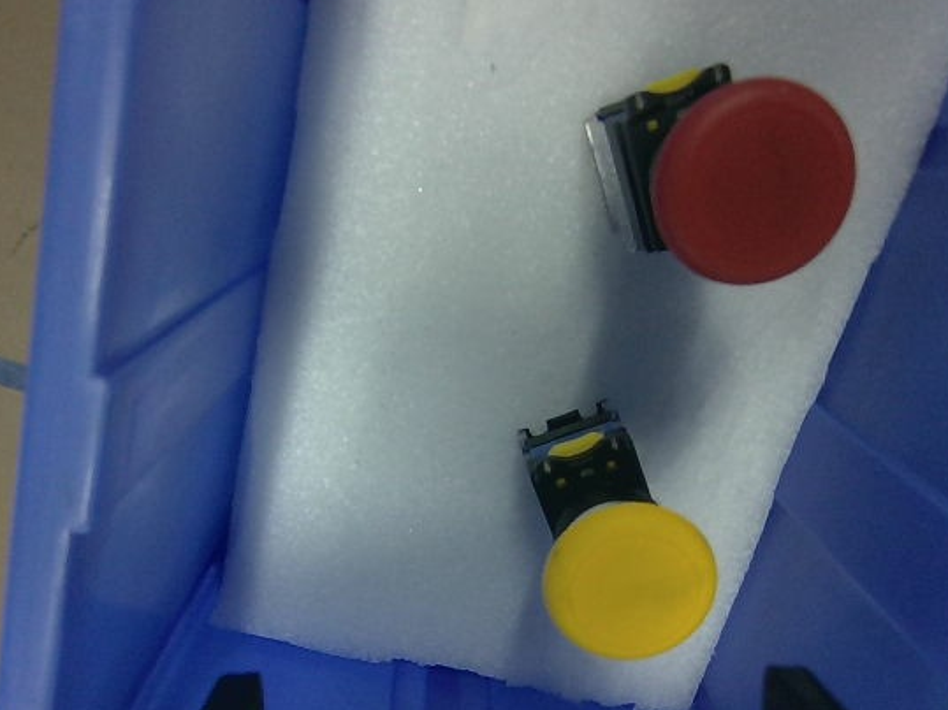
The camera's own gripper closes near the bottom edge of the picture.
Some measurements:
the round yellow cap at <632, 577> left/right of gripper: right
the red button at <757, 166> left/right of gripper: right
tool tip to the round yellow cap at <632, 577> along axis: 0.019 meters
